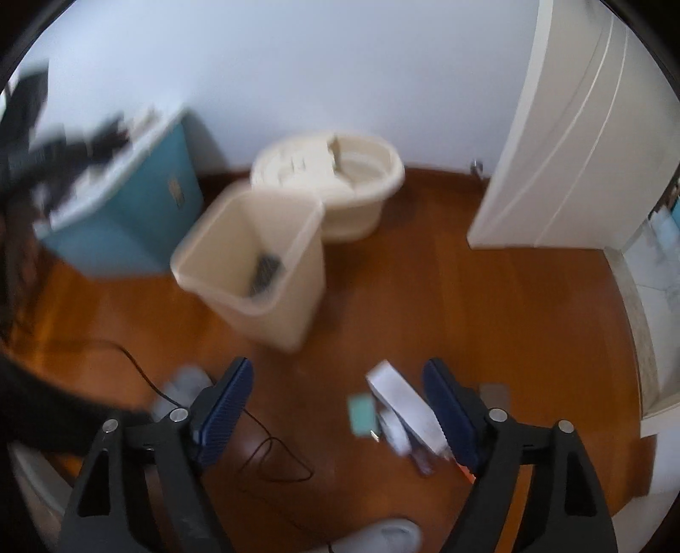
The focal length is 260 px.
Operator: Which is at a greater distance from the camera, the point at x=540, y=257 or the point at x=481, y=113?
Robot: point at x=540, y=257
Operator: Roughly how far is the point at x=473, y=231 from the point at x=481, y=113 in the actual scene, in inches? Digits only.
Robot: 14.5
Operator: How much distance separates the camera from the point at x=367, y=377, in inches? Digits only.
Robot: 20.5
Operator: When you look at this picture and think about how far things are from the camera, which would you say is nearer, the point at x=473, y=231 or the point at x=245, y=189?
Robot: point at x=245, y=189
